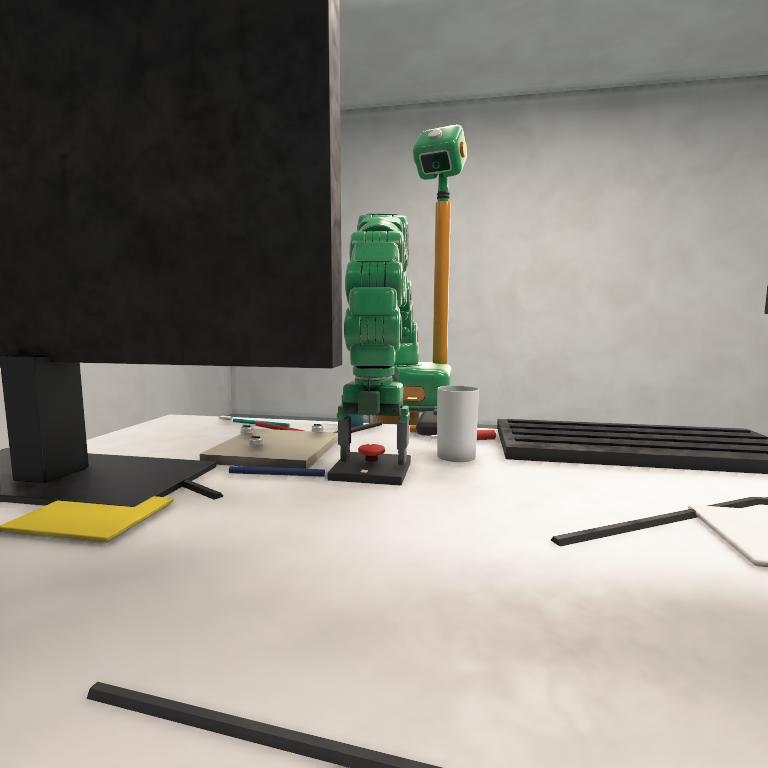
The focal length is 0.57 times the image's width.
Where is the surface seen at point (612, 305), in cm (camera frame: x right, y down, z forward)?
(210.9, -72.4, 416.6)

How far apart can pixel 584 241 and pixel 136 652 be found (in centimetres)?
455.8

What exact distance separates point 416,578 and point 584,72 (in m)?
4.56

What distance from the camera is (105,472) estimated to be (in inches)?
28.59

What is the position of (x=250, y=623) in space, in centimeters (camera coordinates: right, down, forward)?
(-11.2, 20.1, 37.9)

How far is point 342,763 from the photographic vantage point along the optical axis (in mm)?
258

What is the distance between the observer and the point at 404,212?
172.93 inches

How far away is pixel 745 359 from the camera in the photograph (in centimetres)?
402.8

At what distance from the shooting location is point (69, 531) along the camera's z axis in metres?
0.52

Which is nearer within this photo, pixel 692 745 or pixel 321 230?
pixel 692 745

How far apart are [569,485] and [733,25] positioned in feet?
13.61

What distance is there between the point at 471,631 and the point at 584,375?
433.8 cm

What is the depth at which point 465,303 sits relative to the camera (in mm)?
4402

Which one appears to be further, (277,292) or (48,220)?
(48,220)

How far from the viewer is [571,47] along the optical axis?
11.054 ft

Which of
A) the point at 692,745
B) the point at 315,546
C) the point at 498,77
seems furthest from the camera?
the point at 498,77

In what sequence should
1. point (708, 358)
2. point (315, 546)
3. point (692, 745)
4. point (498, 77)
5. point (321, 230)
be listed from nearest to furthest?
point (692, 745) → point (315, 546) → point (321, 230) → point (498, 77) → point (708, 358)

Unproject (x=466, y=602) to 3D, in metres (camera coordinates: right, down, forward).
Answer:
(0.075, 0.198, 0.409)

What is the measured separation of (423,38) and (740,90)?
2.74 metres

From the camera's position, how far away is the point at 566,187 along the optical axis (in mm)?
4106

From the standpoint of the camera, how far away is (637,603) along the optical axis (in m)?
0.41

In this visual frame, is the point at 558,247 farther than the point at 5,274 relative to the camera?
Yes

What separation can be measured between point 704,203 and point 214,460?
4.71m
